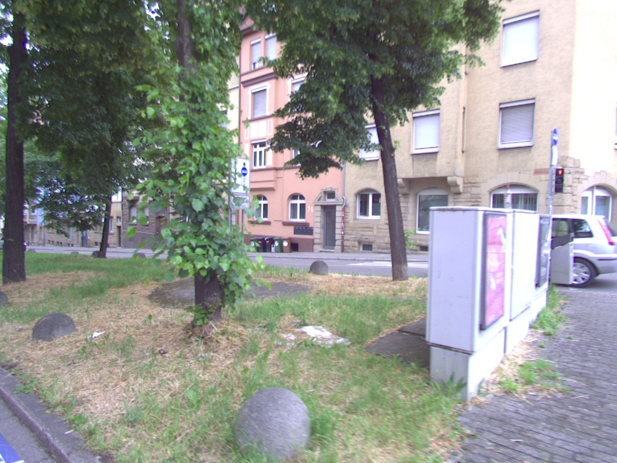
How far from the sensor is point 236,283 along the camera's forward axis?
886cm

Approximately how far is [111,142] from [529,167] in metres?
14.8

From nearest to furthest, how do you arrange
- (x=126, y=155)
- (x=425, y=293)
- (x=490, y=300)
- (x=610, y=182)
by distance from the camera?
(x=490, y=300) → (x=425, y=293) → (x=126, y=155) → (x=610, y=182)

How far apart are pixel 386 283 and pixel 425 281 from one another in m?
0.75

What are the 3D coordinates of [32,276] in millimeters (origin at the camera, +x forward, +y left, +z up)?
(10962, 7710, -1217)

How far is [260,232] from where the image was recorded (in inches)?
1005

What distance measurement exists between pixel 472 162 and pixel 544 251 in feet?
30.3

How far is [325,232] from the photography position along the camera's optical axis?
2256 cm

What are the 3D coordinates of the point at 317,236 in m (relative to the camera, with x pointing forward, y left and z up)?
(22.49, -0.53, -0.26)

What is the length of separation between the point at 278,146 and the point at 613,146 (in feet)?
50.2

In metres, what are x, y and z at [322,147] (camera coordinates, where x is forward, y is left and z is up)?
(7.28, -0.26, 1.49)

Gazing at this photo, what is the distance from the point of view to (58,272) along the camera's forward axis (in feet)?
37.5

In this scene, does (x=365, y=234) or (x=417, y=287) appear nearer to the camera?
(x=417, y=287)

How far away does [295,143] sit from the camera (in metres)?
6.89

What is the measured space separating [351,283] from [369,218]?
1280cm

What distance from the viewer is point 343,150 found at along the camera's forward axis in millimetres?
7289

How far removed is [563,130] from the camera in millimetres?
14889

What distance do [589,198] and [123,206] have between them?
1455 inches

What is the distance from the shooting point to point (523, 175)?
51.6 ft

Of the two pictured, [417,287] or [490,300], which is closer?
[490,300]

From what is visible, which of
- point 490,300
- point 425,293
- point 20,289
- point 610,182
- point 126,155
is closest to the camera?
point 490,300

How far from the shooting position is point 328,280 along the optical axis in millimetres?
8824

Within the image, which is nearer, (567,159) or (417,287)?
(417,287)
